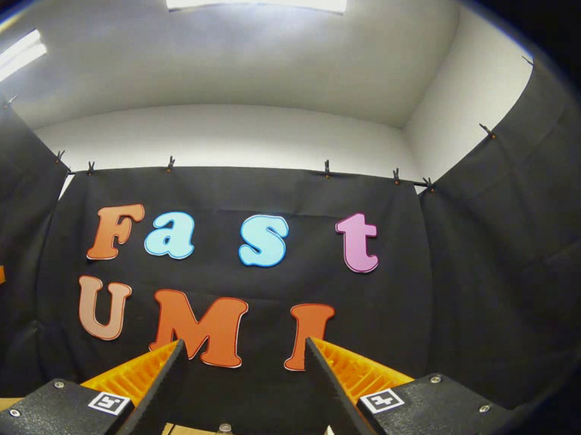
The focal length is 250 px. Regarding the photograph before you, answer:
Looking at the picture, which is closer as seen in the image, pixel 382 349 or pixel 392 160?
pixel 382 349

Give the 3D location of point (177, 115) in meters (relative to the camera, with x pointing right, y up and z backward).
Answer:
(-1.072, 1.206, -2.049)

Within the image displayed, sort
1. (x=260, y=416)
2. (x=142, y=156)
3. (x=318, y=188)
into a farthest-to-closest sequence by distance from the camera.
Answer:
(x=142, y=156) > (x=318, y=188) > (x=260, y=416)

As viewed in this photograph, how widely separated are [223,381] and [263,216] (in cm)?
61.7

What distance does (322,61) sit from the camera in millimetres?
1752

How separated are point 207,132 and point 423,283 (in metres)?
2.108

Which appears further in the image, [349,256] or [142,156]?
[142,156]

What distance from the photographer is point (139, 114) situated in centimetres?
195.4

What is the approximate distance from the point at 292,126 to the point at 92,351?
2.409 m

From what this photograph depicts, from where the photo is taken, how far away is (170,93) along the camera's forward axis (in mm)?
2019

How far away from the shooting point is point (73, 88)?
1382 millimetres

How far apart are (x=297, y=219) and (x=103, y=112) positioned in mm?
2784

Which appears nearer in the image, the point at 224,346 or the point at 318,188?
the point at 224,346

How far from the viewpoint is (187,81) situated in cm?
191.3

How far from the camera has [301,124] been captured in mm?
2247

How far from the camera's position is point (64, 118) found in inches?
67.68

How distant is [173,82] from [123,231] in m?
2.062

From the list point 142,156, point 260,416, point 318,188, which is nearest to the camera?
point 260,416

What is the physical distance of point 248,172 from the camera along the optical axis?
893 mm

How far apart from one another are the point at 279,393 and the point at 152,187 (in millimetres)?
968

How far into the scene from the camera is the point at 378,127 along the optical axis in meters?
2.360

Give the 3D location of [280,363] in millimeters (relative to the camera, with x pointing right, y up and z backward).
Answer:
(-8, -488, -597)

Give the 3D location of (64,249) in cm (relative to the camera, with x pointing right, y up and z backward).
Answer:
(-87.9, -12.4, -63.1)
